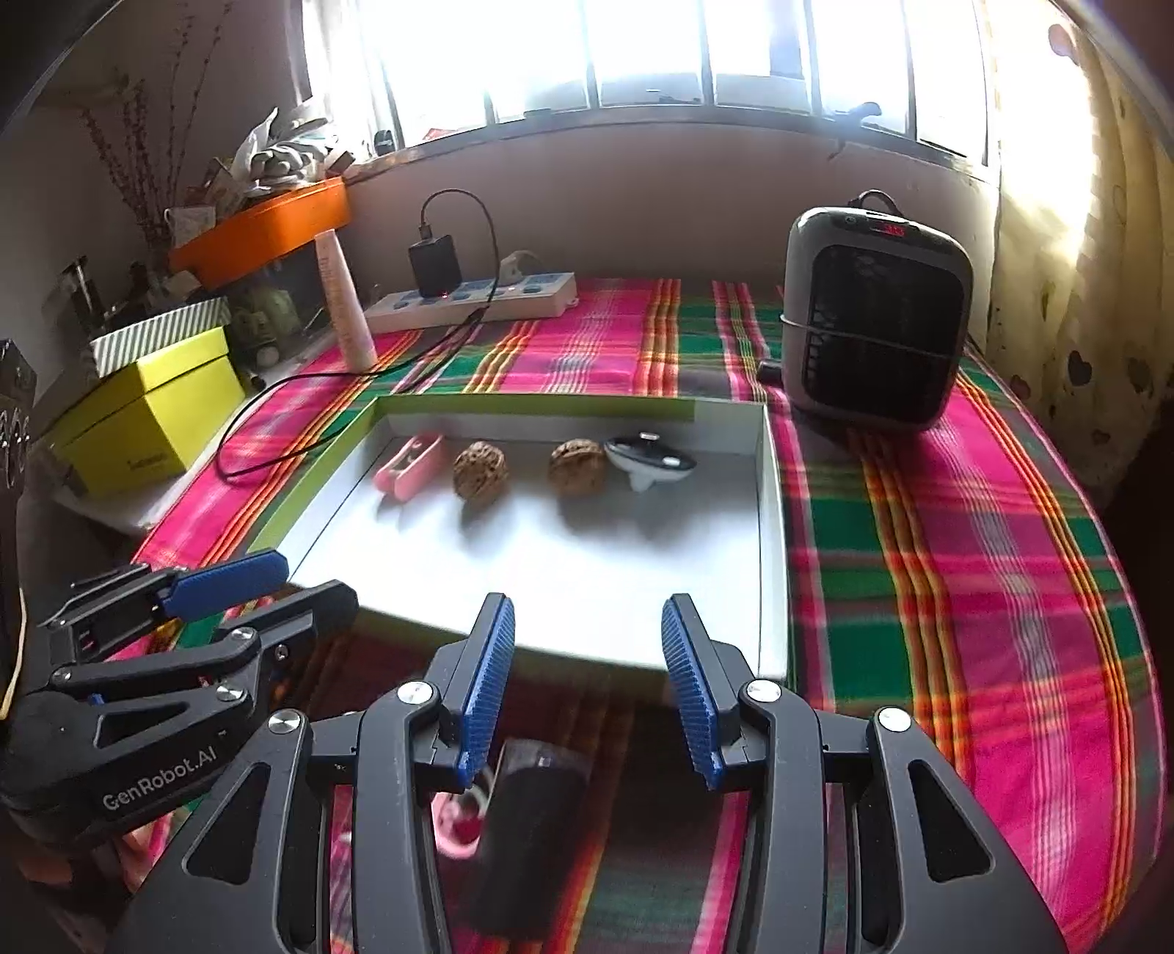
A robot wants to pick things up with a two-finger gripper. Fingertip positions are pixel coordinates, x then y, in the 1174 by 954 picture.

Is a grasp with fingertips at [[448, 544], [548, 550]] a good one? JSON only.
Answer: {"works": false, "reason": "misses"}

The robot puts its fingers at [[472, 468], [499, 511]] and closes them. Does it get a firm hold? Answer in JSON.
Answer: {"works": true}

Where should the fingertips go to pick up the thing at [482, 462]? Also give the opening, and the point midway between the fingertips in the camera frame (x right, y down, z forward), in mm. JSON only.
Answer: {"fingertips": [[441, 490], [530, 486]], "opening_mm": 51, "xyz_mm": [-53, -2, 237]}

